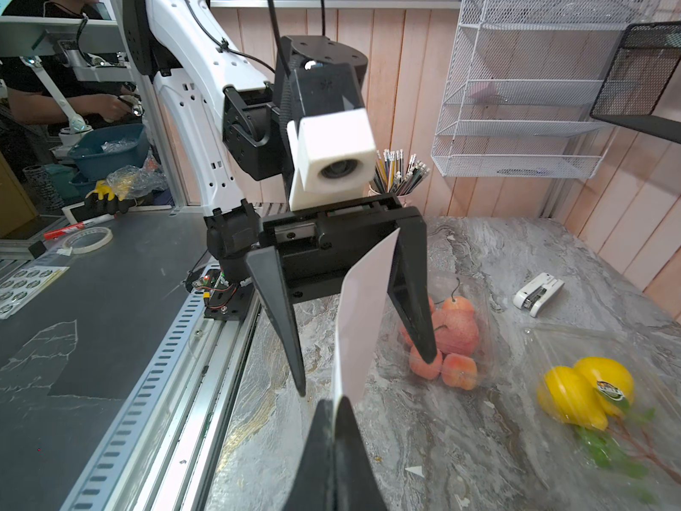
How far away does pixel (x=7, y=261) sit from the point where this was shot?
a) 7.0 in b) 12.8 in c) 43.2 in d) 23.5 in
d) 23.5 in
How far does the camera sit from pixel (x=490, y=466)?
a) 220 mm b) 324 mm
b) 324 mm
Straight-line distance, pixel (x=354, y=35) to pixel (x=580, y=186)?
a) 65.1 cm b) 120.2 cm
a) 65.1 cm
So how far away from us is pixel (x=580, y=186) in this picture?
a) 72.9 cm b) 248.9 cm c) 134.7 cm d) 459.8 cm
a) 72.9 cm
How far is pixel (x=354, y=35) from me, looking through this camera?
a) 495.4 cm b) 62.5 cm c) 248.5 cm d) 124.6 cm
b) 62.5 cm
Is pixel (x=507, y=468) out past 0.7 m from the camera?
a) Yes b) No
b) No
